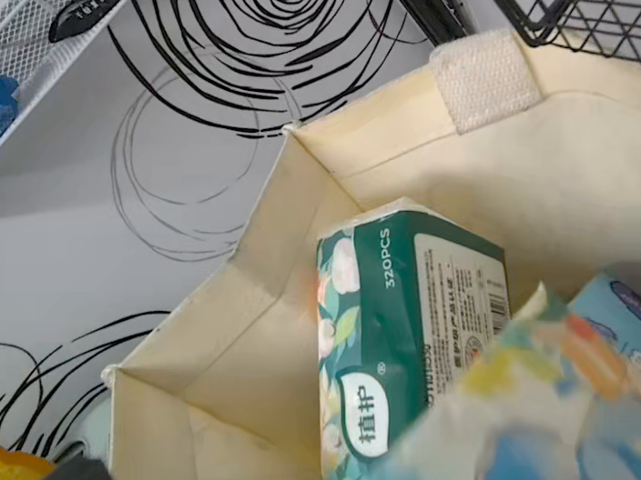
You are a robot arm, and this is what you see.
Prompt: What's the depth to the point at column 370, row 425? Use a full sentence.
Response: The depth of the point at column 370, row 425 is 234 mm.

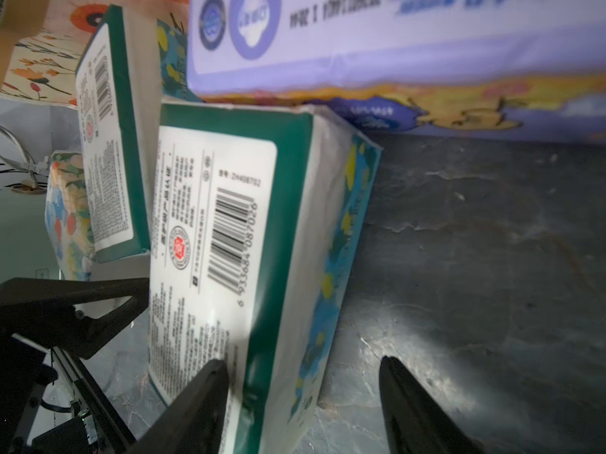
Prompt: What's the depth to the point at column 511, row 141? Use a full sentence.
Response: The depth of the point at column 511, row 141 is 89 mm.

